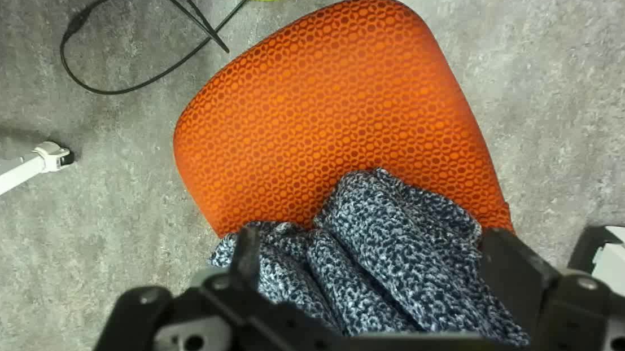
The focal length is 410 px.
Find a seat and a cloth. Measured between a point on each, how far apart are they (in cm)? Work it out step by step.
Seat: pixel (335, 101), depth ≈ 70.6 cm
Cloth: pixel (375, 272), depth ≈ 53.9 cm
Difference in the image plane ≈ 26.0 cm
Depth difference = 70.6 − 53.9 = 16.7 cm
Total distance = √(difference in the image plane² + depth difference²) = √(26.0² + 16.7²) = 30.9 cm
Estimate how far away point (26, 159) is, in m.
1.29
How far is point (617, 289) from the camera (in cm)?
106.6
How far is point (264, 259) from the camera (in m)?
0.62
